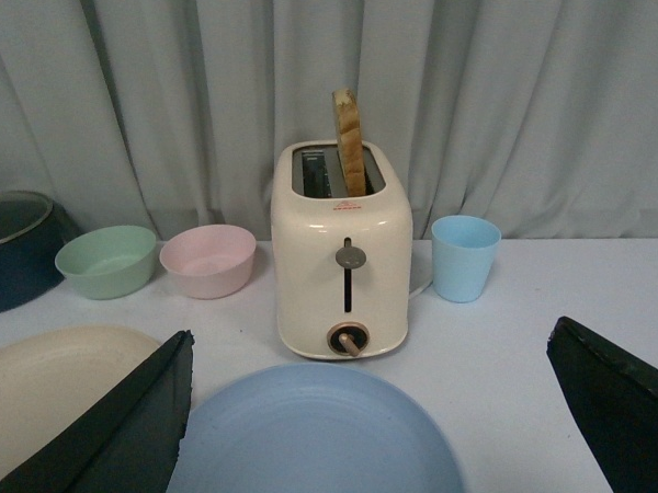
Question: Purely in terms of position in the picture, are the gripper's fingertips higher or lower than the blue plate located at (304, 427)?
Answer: Higher.

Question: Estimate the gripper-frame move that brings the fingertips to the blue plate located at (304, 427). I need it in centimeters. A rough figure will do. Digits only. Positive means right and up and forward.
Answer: [-2, -25, 16]

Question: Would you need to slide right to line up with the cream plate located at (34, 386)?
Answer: No.

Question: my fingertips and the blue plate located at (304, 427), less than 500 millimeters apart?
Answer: Yes.

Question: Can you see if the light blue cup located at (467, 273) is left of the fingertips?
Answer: No.

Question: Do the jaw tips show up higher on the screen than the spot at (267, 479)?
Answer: Yes.

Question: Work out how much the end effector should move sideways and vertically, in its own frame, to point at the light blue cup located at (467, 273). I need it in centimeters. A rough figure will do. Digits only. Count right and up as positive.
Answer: [15, -21]

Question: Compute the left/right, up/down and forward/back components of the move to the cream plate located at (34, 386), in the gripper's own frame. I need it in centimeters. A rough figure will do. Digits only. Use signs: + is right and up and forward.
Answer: [-28, -26, 20]

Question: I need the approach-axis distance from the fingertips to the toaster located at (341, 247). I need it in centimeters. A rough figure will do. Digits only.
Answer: 23

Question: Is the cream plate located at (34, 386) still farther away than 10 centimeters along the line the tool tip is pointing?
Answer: Yes.

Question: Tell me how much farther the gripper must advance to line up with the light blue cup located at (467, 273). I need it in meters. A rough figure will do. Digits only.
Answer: 0.32

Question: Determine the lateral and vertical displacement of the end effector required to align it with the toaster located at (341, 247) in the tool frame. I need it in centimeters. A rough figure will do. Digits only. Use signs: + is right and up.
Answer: [1, -12]

